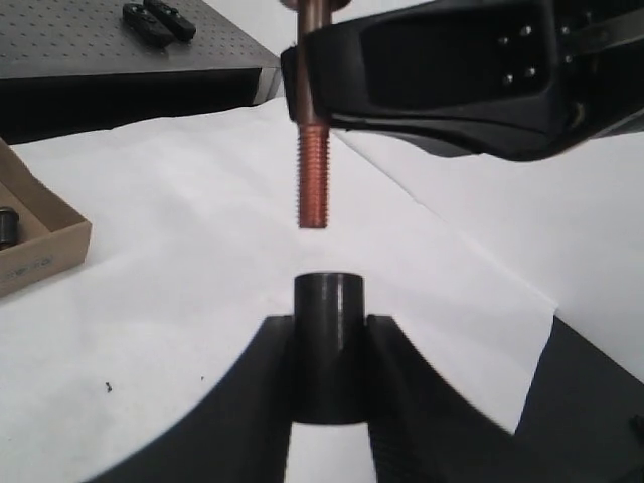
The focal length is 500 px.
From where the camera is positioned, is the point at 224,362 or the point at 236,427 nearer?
the point at 236,427

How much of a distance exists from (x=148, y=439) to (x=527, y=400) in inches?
15.98

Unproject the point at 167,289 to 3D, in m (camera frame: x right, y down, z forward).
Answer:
(-0.145, 0.065, 0.465)

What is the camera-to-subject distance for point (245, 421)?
73mm

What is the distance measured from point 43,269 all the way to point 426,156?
1.845ft

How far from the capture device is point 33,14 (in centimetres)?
63.7

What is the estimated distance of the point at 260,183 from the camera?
2.167 ft

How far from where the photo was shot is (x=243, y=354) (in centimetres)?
9.6

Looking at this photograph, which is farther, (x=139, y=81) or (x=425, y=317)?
(x=139, y=81)

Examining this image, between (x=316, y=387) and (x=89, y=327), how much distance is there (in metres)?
0.36

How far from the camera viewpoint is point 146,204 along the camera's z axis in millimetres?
540

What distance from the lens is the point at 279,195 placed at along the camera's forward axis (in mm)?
659

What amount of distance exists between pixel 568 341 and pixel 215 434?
72.0cm

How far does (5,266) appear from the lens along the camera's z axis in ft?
1.23

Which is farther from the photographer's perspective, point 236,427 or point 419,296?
point 419,296

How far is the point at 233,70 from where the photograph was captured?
2.593ft

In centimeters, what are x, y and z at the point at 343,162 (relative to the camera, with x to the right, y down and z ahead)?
(3.4, -9.4, 80.8)
